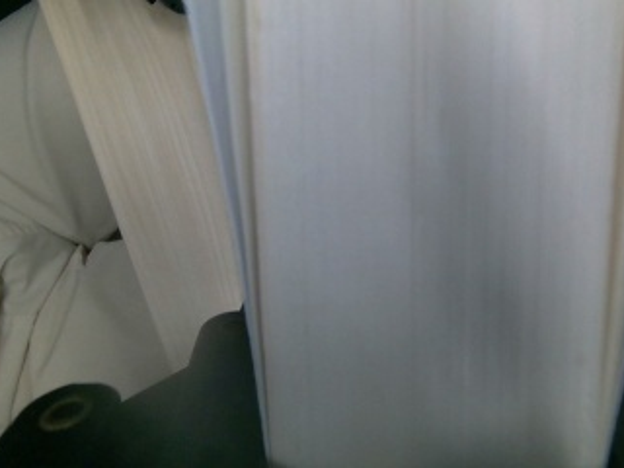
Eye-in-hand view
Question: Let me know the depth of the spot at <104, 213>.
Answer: around 40.3 centimeters

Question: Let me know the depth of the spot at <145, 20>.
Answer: around 28.1 centimeters

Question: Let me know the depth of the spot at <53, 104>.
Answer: around 33.3 centimeters

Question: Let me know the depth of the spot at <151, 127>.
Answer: around 28.6 centimeters

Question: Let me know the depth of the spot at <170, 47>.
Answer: around 28.2 centimeters

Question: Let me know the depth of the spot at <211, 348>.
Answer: around 7.4 centimeters

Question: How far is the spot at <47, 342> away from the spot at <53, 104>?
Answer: around 19.0 centimeters

